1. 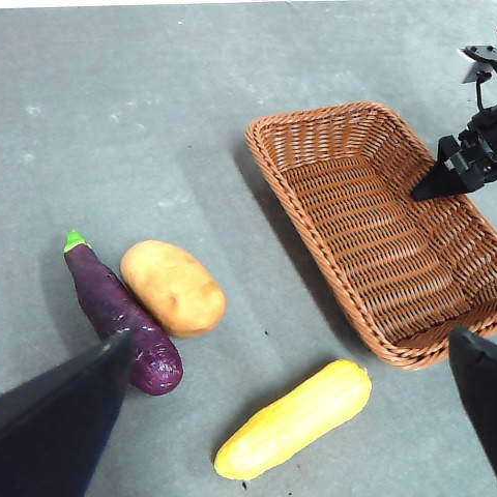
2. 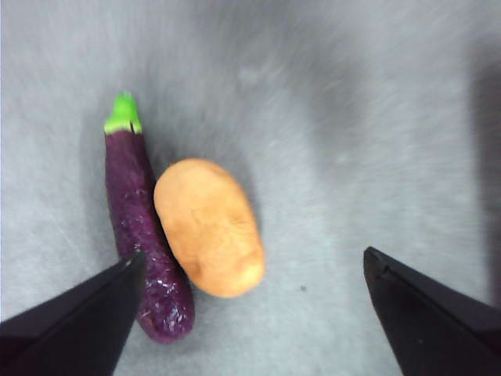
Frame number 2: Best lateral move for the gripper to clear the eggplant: right.
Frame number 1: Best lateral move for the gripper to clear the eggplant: right.
